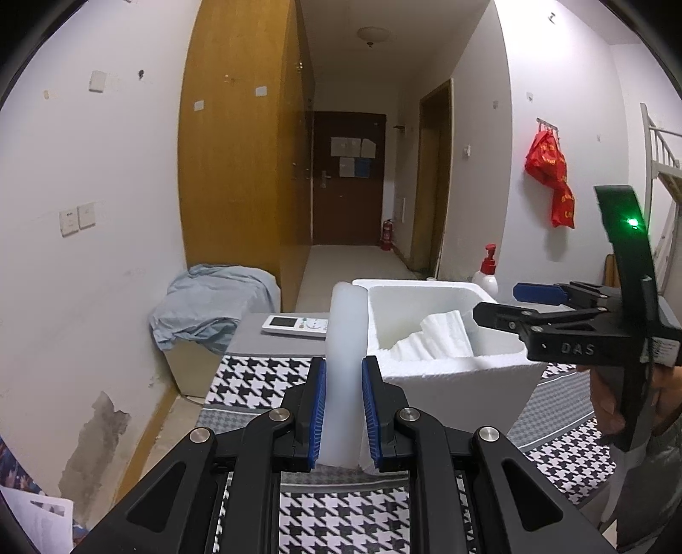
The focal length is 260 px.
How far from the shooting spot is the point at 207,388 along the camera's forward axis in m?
1.12

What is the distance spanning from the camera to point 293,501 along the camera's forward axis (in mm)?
209

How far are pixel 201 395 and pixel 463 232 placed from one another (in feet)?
6.63

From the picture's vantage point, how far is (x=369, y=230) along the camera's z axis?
12.829 feet

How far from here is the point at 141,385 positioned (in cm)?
87.8

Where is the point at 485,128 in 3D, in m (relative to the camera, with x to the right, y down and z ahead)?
(0.934, -1.099, 1.273)

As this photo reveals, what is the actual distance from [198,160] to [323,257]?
2373mm

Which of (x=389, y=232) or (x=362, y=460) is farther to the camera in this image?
(x=389, y=232)

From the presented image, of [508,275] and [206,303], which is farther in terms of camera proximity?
[508,275]

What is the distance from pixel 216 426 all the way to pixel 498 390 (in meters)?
0.33

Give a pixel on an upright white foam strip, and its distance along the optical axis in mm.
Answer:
[345, 341], 129 mm

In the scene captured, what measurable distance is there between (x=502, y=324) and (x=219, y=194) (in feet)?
4.73

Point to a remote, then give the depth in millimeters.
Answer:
(295,326), 494 millimeters

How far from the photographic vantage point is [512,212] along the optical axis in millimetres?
1228

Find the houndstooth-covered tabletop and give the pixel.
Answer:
[256,375]

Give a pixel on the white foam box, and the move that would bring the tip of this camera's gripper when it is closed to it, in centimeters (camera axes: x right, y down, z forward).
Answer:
(448, 375), offset (7.6, 2.2, 4.1)

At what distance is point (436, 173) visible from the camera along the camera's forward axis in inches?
98.38

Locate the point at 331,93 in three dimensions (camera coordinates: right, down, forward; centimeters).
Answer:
(-16.7, -293.8, 297.5)

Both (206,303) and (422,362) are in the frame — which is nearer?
(422,362)

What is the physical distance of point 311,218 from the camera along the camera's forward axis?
12.344 ft

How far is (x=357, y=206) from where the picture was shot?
375.1 centimetres
